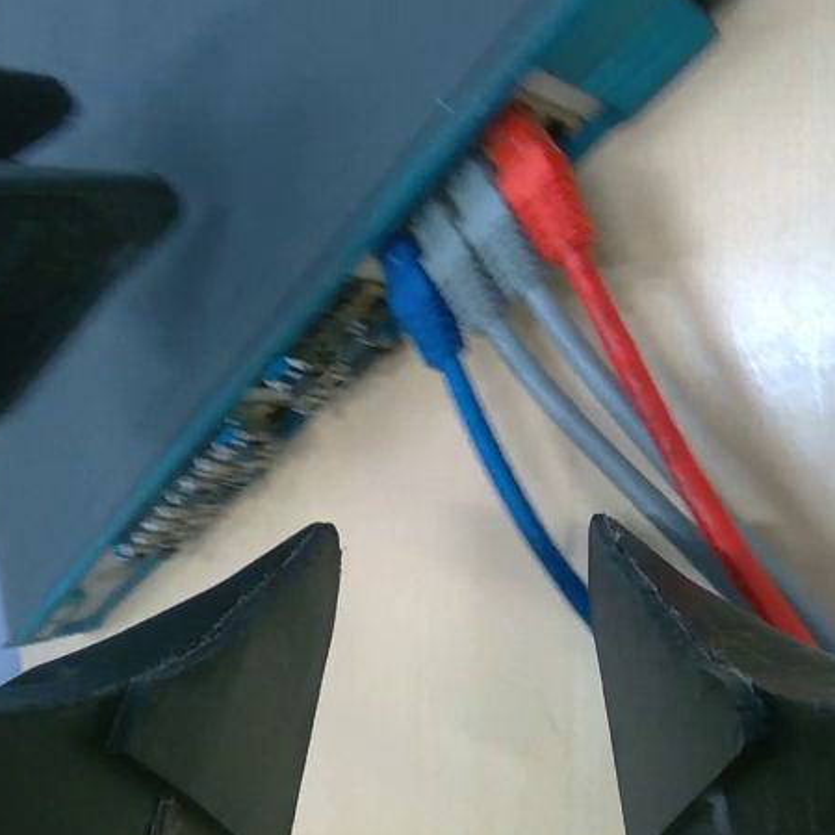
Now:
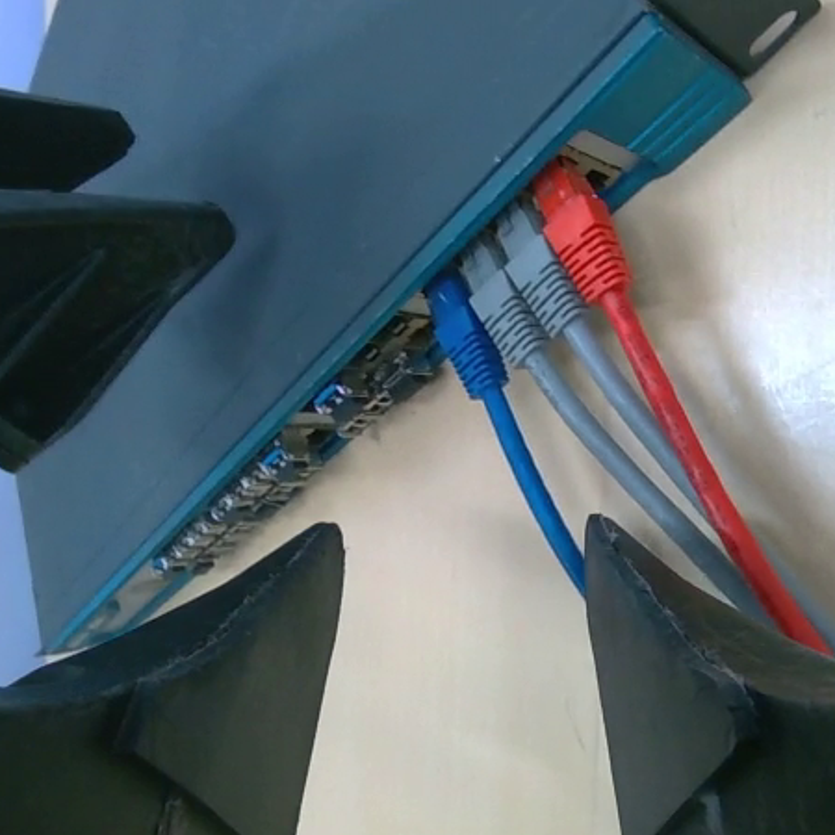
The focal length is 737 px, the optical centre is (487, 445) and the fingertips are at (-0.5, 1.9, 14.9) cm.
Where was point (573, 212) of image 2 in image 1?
[529, 162]
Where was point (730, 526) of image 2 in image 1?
[701, 499]
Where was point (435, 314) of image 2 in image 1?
[389, 279]
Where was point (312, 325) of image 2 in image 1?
[263, 295]
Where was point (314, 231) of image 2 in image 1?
[261, 194]
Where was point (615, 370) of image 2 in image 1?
[579, 334]
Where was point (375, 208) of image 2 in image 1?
[322, 166]
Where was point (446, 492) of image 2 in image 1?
[410, 470]
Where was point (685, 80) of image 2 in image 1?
[643, 10]
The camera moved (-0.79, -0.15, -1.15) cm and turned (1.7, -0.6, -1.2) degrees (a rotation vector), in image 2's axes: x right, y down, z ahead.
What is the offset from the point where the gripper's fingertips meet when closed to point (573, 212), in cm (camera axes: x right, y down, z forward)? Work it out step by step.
Match in image 1: (529, 162)
Lens distortion: small
Corrected for the turn = (529, 162) rotated by (-1.7, 0.6, 1.2) degrees = (542, 188)
Shift in x = 542 - 573 = -31 px
Pixels from centre = 542 - 487 = 55 px
Depth = (focal length × move right - pixels from centre × move ahead) / shift = (737 × (-0.79) - 55 × (-1.15)) / (-31) = (-582.23 - (-63.25)) / (-31) = -518.98 / (-31) = 16.7 cm
Right of the camera = (x - centre x) × depth / focal length = (573 - 487) × 16.7 / 737 = 1.9 cm
Down from the camera = (y - centre y) × depth / focal length = (212 - 445) × 16.7 / 737 = -5.3 cm
Offset = (right, down, depth) - fingertips = (1.9, -5.3, 16.7) - (-0.5, 1.9, 14.9) = (2.4, -7.2, 1.8) cm
Is that point where the fingertips would close? no
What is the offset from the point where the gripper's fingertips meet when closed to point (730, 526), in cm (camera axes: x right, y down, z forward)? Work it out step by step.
Match in image 1: (701, 499)
Lens distortion: small
Corrected for the turn = (701, 499) rotated by (-1.7, 0.6, 1.2) degrees = (709, 526)
Shift in x = 709 - 730 = -21 px
Pixels from centre = 709 - 487 = 222 px
Depth = (focal length × move right - pixels from centre × move ahead) / shift = (737 × (-0.79) - 222 × (-1.15)) / (-21) = (-582.23 - (-255.3)) / (-21) = -326.93 / (-21) = 15.6 cm
Right of the camera = (x - centre x) × depth / focal length = (730 - 487) × 15.6 / 737 = 5.1 cm
Down from the camera = (y - centre y) × depth / focal length = (526 - 445) × 15.6 / 737 = 1.7 cm
Offset = (right, down, depth) - fingertips = (5.1, 1.7, 15.6) - (-0.5, 1.9, 14.9) = (5.6, -0.2, 0.7) cm
Is that point where the fingertips would close? no
